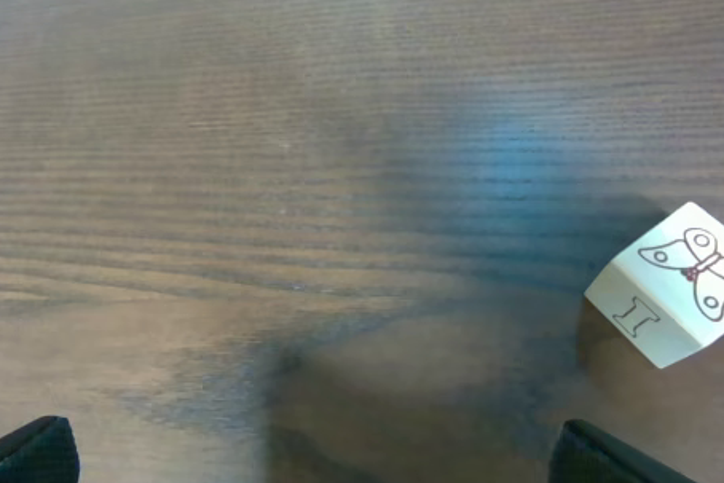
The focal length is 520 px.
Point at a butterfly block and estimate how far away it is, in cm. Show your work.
Location: (688, 286)
Endpoints: (646, 233), (723, 334)
Size in the image = √((723 - 646)² + (334 - 233)²) = 127 px
Physical size ≈ 3.1 cm
Distance = focal length × physical size / size in the image = 520 × 3.1 / 127 = 12.7 cm
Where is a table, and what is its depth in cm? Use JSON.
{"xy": [193, 164], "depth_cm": 21.8}
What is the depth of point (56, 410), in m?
0.187
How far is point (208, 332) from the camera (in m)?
0.187
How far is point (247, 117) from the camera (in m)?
0.222
